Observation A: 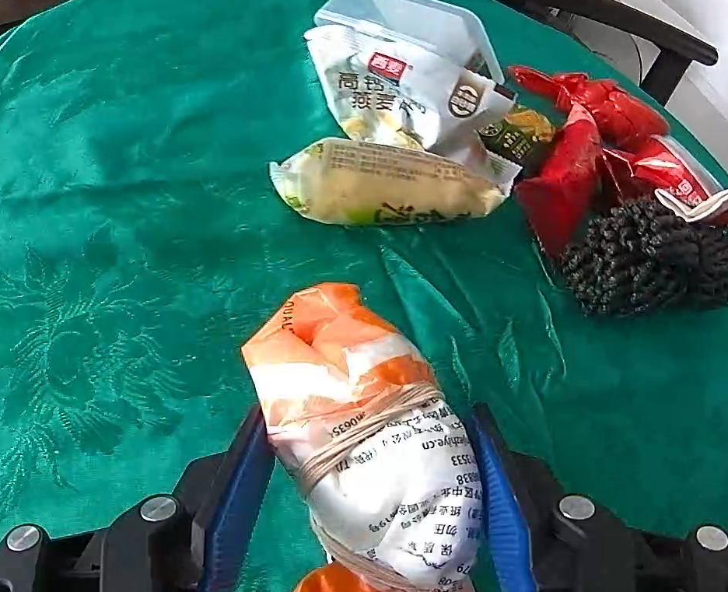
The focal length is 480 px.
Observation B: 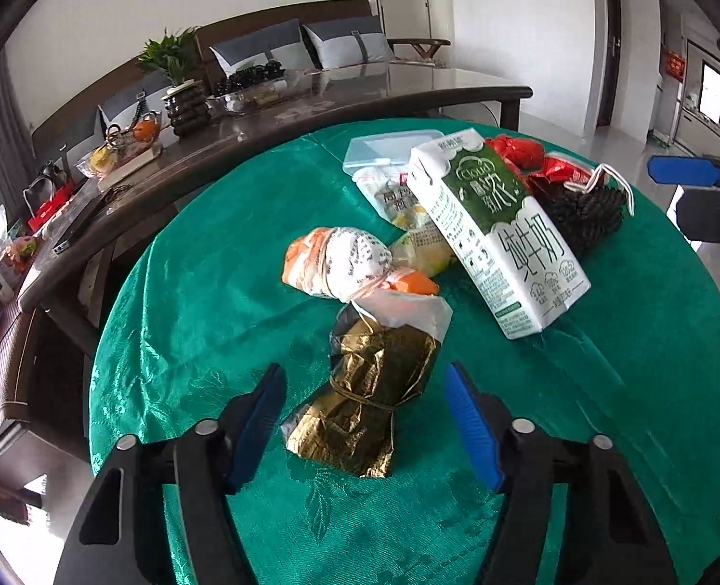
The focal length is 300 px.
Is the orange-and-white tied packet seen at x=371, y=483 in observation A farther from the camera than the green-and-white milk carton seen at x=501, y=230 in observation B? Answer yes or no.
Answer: No
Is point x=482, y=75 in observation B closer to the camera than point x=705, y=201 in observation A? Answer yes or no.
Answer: No
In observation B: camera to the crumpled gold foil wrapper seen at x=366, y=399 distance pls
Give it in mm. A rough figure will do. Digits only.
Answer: 117
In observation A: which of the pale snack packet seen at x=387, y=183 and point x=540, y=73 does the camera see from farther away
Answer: point x=540, y=73
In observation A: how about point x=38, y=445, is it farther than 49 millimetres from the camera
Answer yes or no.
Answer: Yes
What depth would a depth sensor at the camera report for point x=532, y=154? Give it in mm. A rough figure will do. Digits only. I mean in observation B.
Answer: 274
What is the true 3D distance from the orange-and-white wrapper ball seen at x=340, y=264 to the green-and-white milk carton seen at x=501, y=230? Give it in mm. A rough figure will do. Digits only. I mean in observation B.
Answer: 88
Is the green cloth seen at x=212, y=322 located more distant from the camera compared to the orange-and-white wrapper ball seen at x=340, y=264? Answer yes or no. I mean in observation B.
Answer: Yes
